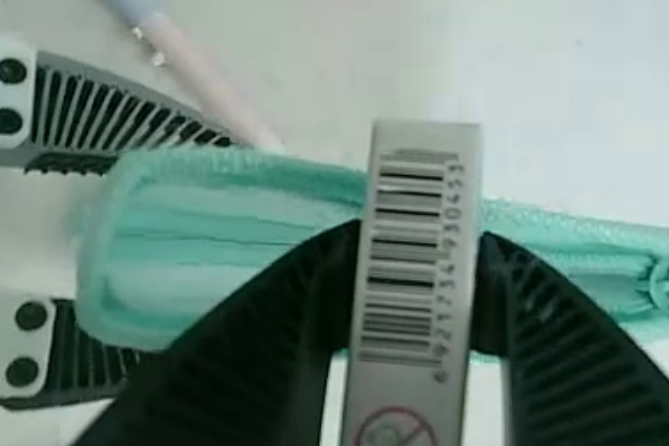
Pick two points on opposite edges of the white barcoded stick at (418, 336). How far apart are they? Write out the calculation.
Physical size ≈ 1.7 cm
Edge pixels: (350, 330), (468, 341)
Size in the image = √((468 − 350)² + (341 − 330)²) = 119 px
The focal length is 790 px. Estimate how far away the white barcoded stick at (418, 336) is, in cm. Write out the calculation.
Depth = focal length × physical size ÷ size in the image = 790 × 1.7 ÷ 119 = 11.3 cm
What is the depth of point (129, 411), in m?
0.088
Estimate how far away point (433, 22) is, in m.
0.380
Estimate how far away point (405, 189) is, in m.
0.122
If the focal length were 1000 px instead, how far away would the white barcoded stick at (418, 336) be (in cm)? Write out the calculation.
Depth = focal length × physical size ÷ size in the image = 1000 × 1.7 ÷ 119 = 14.3 cm
